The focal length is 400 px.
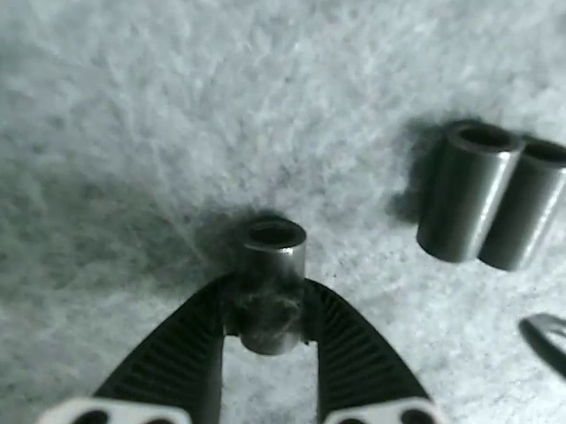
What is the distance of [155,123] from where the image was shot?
87 mm

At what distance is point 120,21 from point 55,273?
68mm

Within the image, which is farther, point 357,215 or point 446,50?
point 357,215

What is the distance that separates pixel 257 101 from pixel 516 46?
60 millimetres

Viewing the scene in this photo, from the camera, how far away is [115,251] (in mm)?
105

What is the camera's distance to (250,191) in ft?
0.335

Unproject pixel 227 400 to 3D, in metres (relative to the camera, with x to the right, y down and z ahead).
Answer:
(-0.025, 0.073, 0.155)

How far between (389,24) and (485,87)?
1.17 inches

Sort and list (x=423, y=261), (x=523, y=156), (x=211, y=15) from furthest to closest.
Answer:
1. (x=423, y=261)
2. (x=523, y=156)
3. (x=211, y=15)

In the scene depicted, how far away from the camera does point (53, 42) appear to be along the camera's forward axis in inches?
2.93

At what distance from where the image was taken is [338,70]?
0.087m

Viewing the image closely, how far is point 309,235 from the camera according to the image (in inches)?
4.47

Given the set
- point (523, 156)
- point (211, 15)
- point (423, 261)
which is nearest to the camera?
point (211, 15)

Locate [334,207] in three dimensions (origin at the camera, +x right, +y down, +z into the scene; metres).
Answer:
(0.011, -0.001, 0.109)

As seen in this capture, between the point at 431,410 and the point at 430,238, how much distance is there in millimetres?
47

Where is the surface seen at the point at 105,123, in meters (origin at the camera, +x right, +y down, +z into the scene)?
(-0.040, -0.019, 0.085)

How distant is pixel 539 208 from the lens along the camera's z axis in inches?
4.00

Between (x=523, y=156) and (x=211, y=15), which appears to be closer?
(x=211, y=15)

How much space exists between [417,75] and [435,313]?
87mm

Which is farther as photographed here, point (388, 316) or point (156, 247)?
point (388, 316)

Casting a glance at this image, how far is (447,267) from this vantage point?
130 millimetres

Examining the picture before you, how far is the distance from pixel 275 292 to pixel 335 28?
62 millimetres

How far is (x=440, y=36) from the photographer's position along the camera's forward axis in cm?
8.7
